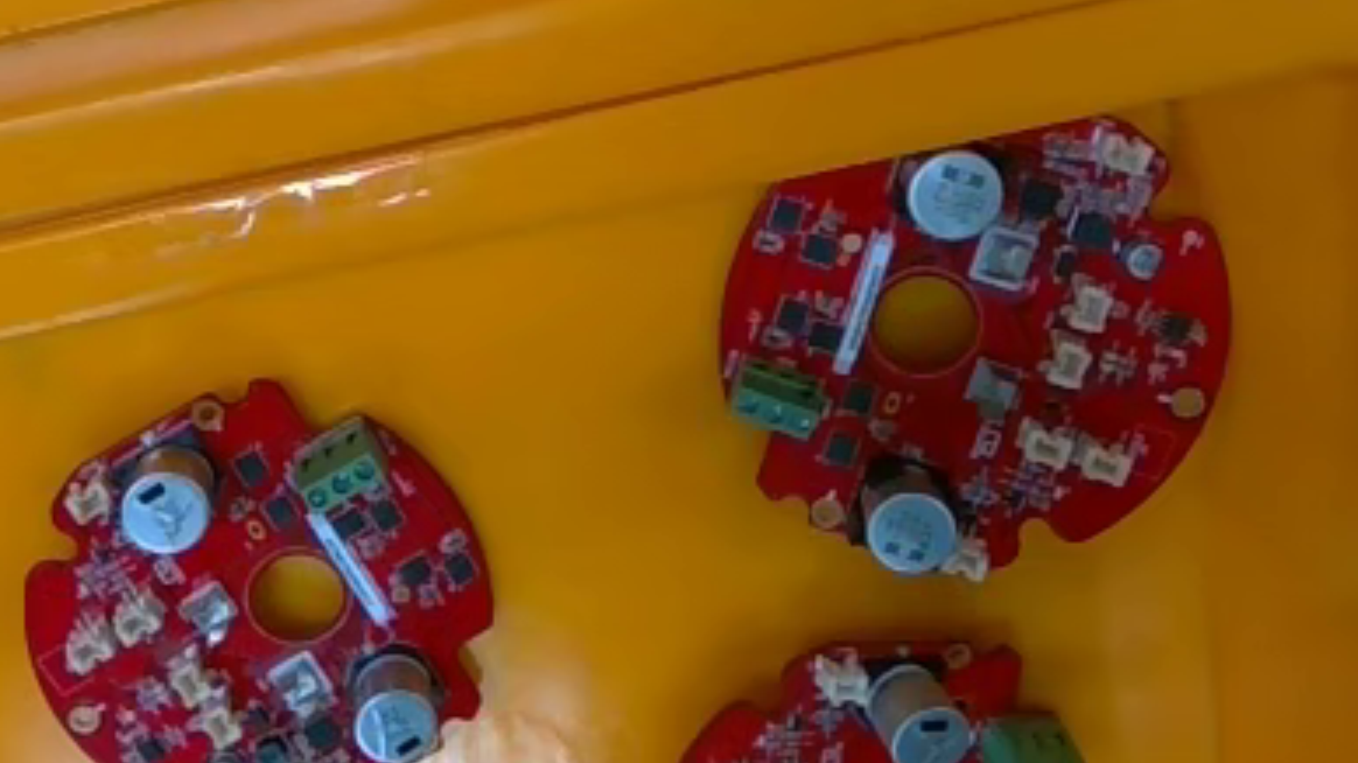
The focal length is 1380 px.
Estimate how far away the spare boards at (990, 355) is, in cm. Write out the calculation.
True size ~ 9.1 cm
Edges: (730, 405), (1225, 311)
Size in the image = sqrt((1225 - 730)**2 + (405 - 311)**2) = 504 px
Depth = focal length * true size / size in the image = 1380 * 9.1 / 504 = 24.9 cm
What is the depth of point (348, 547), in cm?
27.6
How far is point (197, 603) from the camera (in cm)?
27.3
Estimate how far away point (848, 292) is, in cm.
25.9
